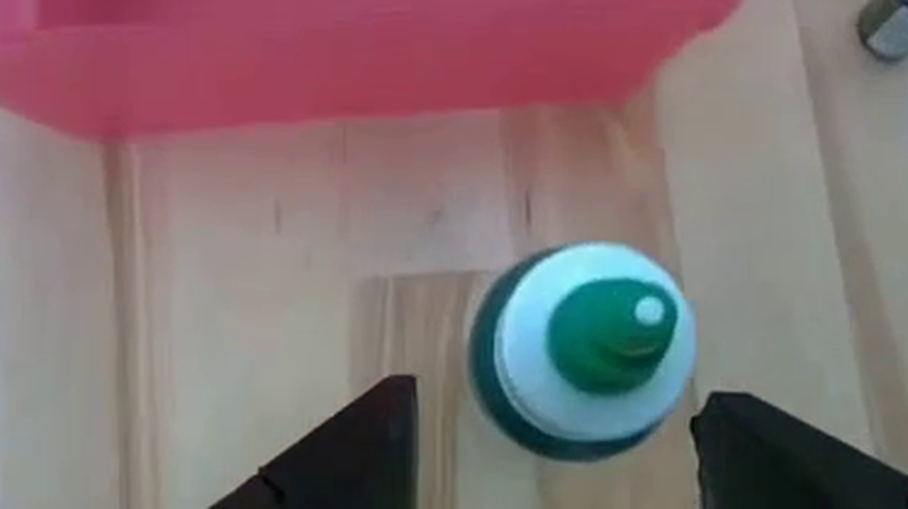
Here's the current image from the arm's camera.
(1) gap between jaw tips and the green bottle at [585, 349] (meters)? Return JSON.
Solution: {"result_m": 0.010}
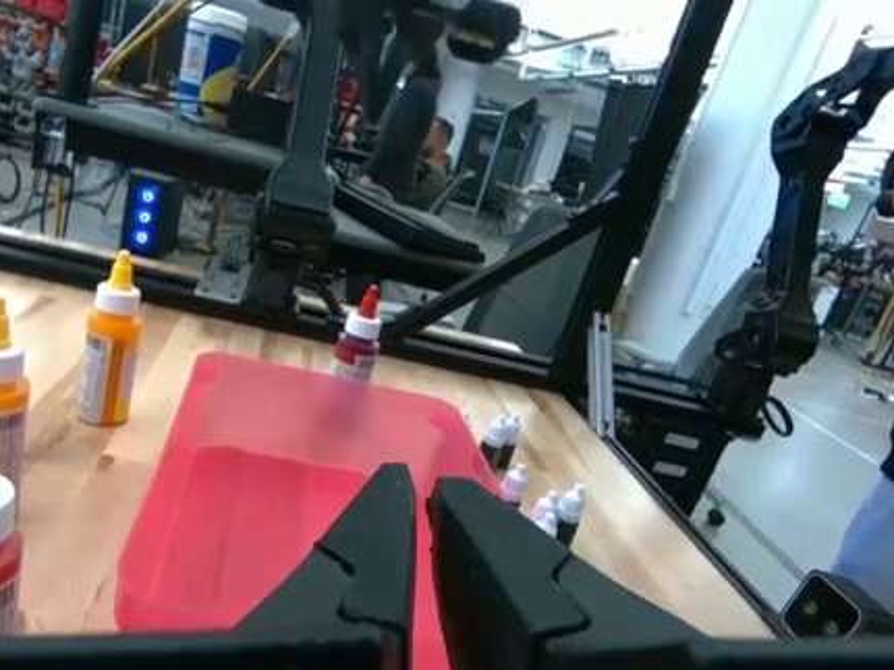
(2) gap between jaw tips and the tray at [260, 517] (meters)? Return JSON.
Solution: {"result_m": 0.316}
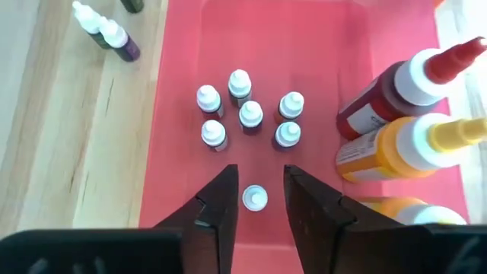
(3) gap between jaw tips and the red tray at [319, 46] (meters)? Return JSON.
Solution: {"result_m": 0.180}
